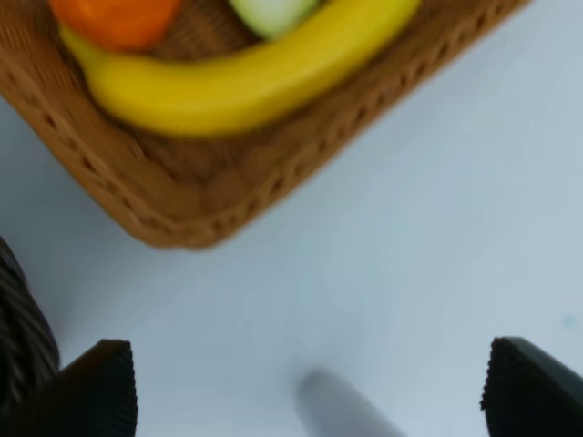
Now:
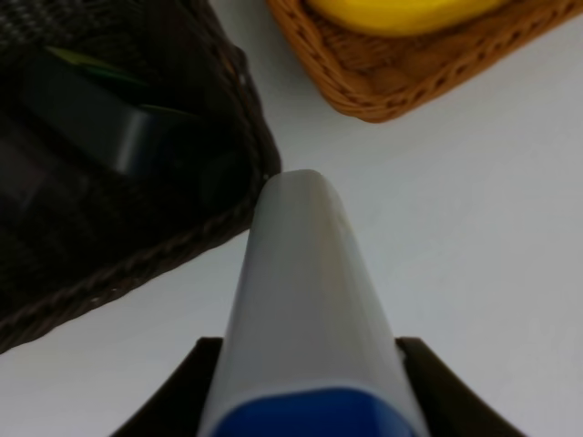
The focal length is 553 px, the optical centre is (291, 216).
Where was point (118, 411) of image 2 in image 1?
out of view
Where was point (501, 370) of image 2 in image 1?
out of view
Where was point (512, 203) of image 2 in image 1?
[422, 290]
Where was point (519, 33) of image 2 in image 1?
[365, 109]
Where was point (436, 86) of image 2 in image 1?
[273, 191]
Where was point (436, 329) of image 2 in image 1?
out of view
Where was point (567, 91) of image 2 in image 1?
[456, 147]
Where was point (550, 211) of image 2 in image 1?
[469, 291]
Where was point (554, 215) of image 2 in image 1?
[474, 294]
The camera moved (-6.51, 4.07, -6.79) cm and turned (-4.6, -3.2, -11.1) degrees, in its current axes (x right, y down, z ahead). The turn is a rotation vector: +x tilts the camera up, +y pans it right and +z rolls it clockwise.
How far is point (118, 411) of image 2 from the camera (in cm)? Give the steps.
Same point in image 1: out of view, so can't triangulate
Estimated depth ≈ 36.1 cm
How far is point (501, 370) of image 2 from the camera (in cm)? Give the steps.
Same point in image 1: out of view, so can't triangulate
Estimated depth ≈ 37.9 cm
